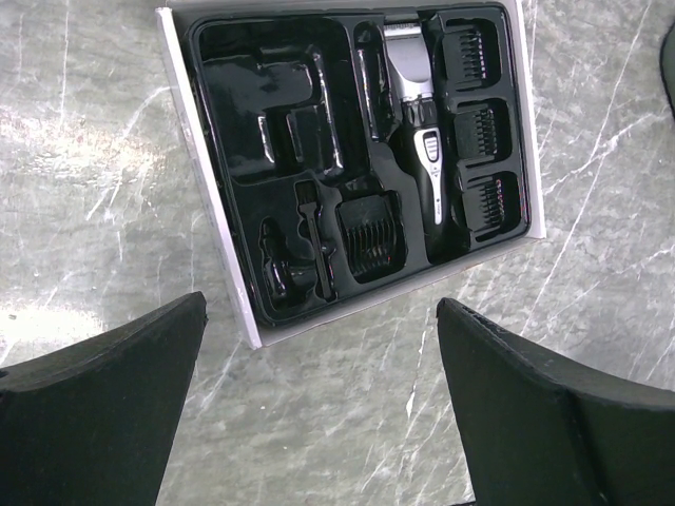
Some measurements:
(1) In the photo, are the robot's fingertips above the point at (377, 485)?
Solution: Yes.
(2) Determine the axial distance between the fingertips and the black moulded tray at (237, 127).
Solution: Still 173 mm.
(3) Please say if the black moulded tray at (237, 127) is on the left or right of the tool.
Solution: Should be left.
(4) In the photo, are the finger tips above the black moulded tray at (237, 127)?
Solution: No.
